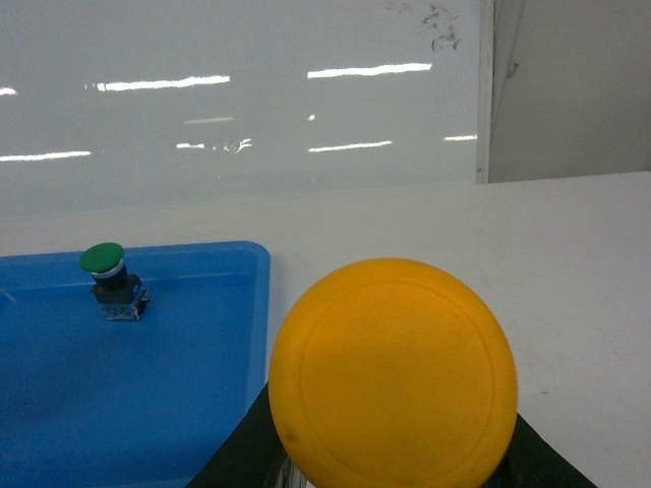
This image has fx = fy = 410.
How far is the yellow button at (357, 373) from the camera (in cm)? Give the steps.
Physical size ≈ 4.0 cm
Edges: (270, 373), (516, 373)
Size in the image = 516 - 270 = 246 px
Distance from the camera = focal length × physical size / size in the image = 410 × 4.0 / 246 = 6.7 cm
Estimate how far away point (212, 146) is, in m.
0.577
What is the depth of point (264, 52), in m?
0.546
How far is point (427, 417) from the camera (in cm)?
6.3
